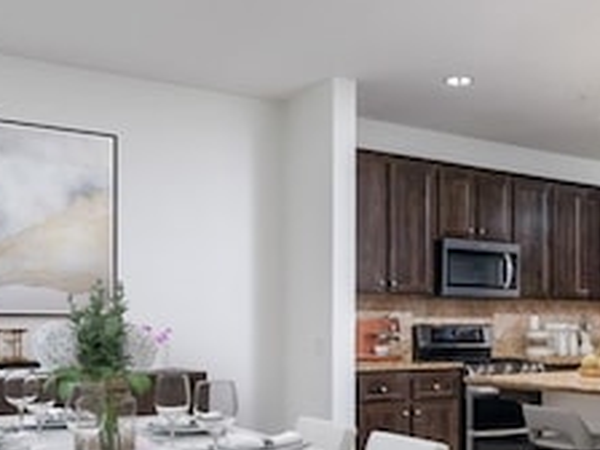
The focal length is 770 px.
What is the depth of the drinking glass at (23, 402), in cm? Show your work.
Opposite edges: (23, 370), (23, 428)
Actual span ≈ 18.9 cm
Span in the image = 428 − 370 = 58 px
Distance from the camera = focal length × actual span ÷ span in the image = 770 × 18.9 ÷ 58 = 250.9 cm
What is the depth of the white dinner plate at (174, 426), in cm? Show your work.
Opposite edges: (147, 426), (207, 429)
Actual span ≈ 21.9 cm
Span in the image = √((207 − 147)² + (429 − 426)²) = 60 px
Distance from the camera = focal length × actual span ÷ span in the image = 770 × 21.9 ÷ 60 = 281.1 cm
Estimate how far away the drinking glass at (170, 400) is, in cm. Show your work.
Opposite edges: (164, 369), (164, 432)
Actual span ≈ 20.4 cm
Span in the image = 432 − 369 = 63 px
Distance from the camera = focal length × actual span ÷ span in the image = 770 × 20.4 ÷ 63 = 249.3 cm
